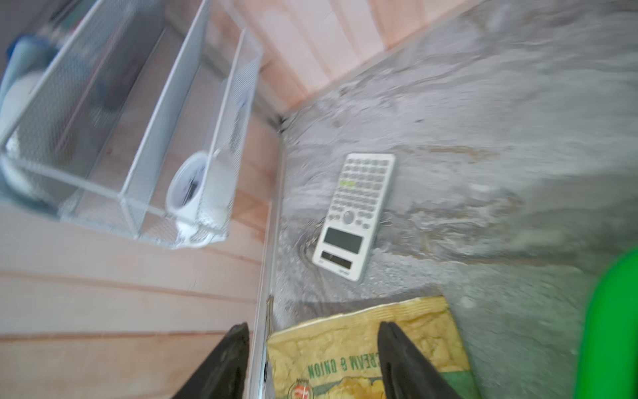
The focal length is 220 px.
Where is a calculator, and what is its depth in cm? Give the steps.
Pixel: (346, 238)
Endpoints: (335, 273), (374, 153)
Apparent span = sqrt((374 - 335)^2 + (273 - 153)^2) = 126 px
Physical span ≈ 16.4 cm
Distance = focal length * physical span / apparent span = 220 * 16.4 / 126 = 28.6 cm
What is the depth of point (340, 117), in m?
0.403
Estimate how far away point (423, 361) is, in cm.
6.9
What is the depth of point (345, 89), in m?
0.424
